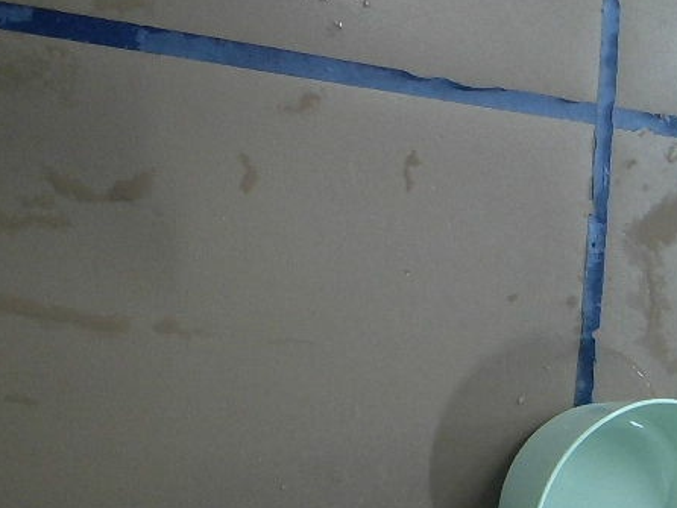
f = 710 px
Operator: i need the depth for the surface at (12, 141)
I need it in cm.
Robot: 25.6 centimetres.
Operator: From the viewpoint of this shot, is the surface at (11, 158) under 60 centimetres away?
Robot: Yes.
Operator: Give me the range from the camera to the surface at (264, 476). I need it in cm.
Robot: 28.4 centimetres.
Operator: Give the depth of the surface at (610, 440) relative to the camera. I need it in cm.
Robot: 32.2 centimetres.
Operator: Depth of the surface at (182, 310) from the viewer? I need it in cm.
Robot: 27.4 centimetres.
Operator: The surface at (494, 445) is it farther from camera than the surface at (167, 249)?
Robot: Yes.
